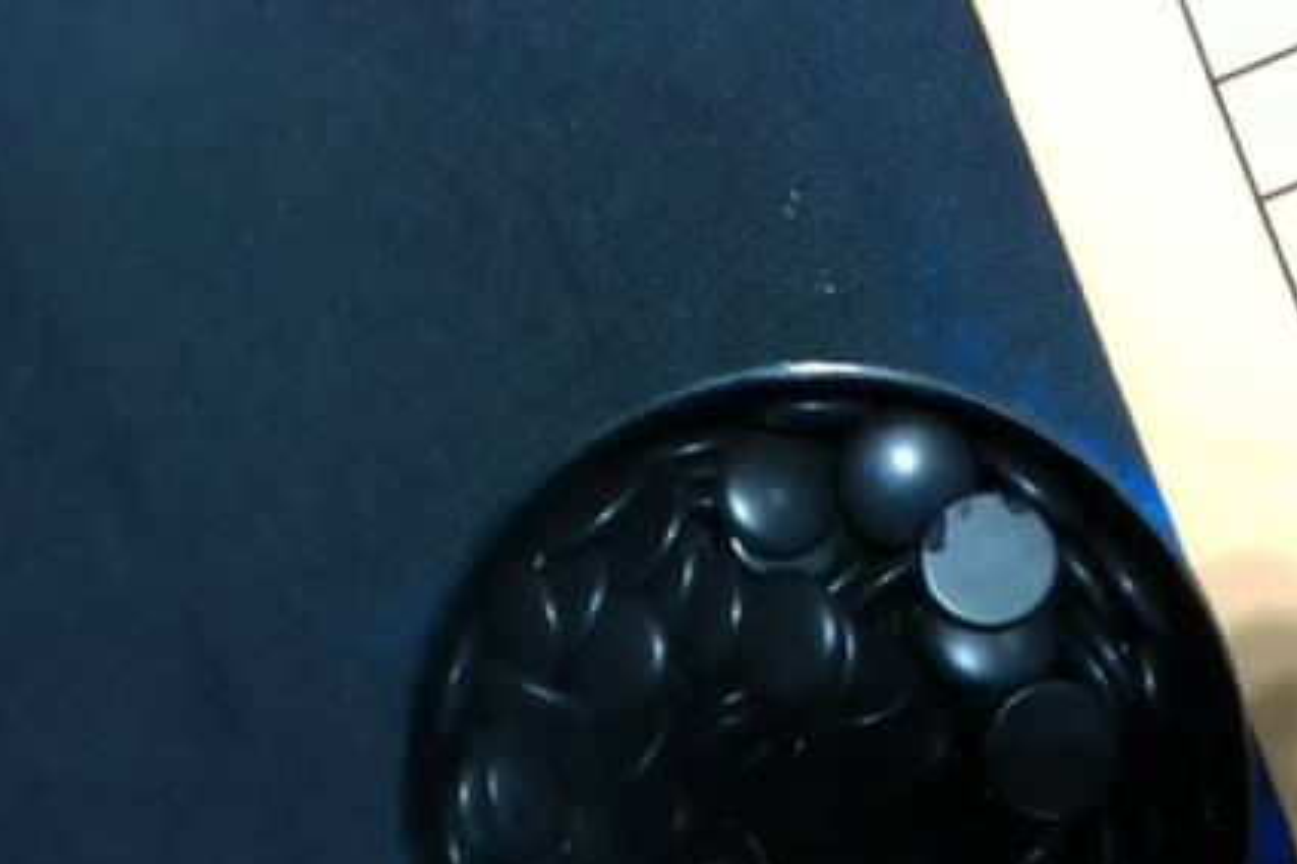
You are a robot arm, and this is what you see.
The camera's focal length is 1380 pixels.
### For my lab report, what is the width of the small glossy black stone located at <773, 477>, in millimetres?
18mm.

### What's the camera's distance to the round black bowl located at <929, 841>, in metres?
0.219m.

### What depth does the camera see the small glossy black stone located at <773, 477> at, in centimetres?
21.7cm.

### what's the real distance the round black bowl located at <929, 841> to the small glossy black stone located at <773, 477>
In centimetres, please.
6.3cm.

